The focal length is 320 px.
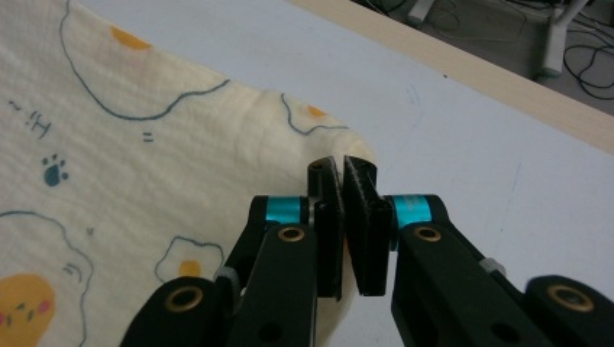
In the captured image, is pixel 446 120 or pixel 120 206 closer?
pixel 120 206

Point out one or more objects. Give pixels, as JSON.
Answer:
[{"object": "cloth", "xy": [145, 145]}]

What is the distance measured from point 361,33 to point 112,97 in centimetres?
20.0

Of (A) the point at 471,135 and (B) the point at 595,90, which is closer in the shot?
(A) the point at 471,135

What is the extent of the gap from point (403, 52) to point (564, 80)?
1.469 metres

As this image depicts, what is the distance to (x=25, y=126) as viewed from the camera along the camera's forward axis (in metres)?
0.162

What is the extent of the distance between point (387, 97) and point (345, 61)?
45 millimetres

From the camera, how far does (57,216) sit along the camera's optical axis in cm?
13.6

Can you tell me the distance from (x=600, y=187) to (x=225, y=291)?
250mm

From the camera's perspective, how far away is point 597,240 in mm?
181

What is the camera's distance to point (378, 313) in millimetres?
149

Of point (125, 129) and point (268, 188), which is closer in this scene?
point (268, 188)

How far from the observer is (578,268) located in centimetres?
17.1

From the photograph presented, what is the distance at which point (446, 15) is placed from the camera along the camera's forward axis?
4.847 feet

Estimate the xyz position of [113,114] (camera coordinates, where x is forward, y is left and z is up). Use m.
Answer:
(0.153, 0.095, 0.028)

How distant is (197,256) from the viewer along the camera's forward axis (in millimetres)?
112

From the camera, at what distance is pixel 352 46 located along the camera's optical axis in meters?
0.252

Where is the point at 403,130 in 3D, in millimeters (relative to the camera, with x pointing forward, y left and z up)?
(211, -65, 28)
